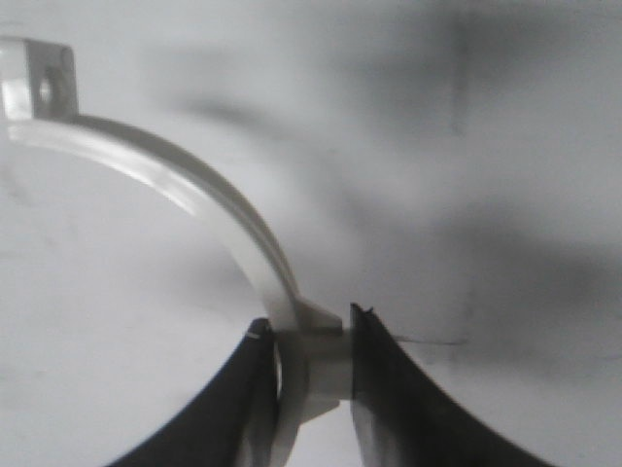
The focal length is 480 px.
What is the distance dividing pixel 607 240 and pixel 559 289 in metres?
0.023

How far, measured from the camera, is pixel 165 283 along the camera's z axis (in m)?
0.185

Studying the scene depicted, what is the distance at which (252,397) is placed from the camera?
7.9cm

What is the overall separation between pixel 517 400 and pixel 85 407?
0.177 metres

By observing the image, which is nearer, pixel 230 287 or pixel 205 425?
pixel 205 425

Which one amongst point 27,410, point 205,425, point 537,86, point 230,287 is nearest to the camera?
point 205,425

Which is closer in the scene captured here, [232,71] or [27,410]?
[232,71]

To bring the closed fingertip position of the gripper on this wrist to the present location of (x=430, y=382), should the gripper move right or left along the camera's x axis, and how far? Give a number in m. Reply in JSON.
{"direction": "right", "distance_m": 0.018}

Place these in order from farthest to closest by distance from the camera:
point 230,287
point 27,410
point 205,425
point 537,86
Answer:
1. point 27,410
2. point 230,287
3. point 537,86
4. point 205,425

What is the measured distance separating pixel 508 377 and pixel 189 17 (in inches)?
6.89

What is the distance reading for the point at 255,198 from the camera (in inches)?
6.85

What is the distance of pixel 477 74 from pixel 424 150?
2.9cm

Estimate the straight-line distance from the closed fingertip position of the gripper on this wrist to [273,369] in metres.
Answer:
0.022

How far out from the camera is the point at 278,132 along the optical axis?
167mm

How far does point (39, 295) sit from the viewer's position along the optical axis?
190 mm

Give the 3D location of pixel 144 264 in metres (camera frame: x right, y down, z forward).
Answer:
(-0.062, 0.016, 0.183)

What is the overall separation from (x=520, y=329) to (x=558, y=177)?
0.191ft

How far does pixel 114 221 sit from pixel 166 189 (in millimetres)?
89

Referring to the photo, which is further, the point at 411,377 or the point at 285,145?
the point at 285,145

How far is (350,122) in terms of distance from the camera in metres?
0.164

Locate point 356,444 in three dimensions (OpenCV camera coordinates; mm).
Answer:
(20, 92, 201)

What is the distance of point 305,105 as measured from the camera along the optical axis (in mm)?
163

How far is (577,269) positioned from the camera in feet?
0.569

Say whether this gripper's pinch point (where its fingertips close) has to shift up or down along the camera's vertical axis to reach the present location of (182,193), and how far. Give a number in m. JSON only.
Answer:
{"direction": "up", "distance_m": 0.038}

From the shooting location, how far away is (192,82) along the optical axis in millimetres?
164

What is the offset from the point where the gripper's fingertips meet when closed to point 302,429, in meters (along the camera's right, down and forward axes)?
(-0.005, 0.055, 0.085)

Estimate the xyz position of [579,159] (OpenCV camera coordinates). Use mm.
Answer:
(91, -21, 162)
